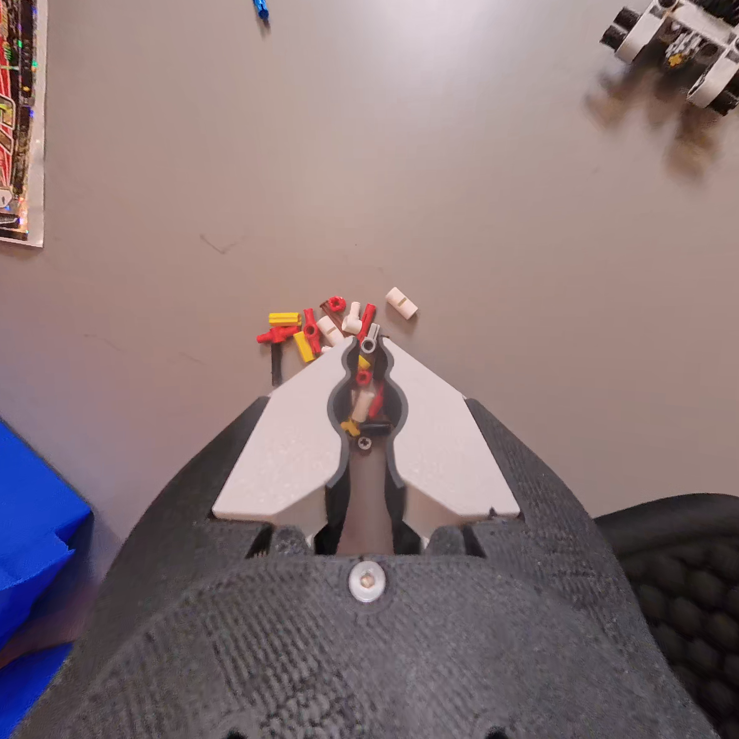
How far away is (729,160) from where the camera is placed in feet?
0.43

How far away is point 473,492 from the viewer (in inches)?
2.69

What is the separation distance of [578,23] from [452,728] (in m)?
0.23

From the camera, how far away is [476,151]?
0.15 m

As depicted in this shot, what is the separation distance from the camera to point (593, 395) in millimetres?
152

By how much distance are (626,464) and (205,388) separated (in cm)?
23.0

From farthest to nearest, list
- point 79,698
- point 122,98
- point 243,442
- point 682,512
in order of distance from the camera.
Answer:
point 122,98 → point 682,512 → point 243,442 → point 79,698

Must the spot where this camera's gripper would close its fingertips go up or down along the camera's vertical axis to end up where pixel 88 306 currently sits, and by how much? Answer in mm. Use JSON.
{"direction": "up", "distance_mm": 24}

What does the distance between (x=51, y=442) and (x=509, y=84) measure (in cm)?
33.4

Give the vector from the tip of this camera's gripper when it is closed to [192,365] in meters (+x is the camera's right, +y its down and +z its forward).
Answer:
(-0.105, 0.012, 0.031)

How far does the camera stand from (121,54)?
16.5 cm

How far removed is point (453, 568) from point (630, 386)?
0.15 meters

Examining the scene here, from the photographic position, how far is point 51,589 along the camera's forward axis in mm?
224

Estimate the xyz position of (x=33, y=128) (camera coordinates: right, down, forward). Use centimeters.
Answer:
(-19.3, -13.8, 17.8)

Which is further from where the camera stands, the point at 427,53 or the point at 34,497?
the point at 34,497

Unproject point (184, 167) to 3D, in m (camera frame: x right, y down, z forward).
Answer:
(-0.100, -0.110, 0.169)

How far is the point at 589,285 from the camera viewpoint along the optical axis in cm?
14.6

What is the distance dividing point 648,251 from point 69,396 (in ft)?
1.09

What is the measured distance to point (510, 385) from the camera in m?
0.16

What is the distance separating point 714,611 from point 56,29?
1.433 feet

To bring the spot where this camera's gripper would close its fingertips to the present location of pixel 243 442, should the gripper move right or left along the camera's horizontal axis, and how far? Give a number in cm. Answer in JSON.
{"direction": "left", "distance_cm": 3.3}

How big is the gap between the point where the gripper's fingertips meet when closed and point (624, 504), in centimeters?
15.2

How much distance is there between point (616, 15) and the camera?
0.394 feet

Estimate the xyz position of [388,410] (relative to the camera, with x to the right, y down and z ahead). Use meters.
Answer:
(0.007, 0.014, 0.109)

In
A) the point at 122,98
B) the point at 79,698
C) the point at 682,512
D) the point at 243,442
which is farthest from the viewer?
the point at 122,98

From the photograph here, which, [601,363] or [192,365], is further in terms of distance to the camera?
[192,365]
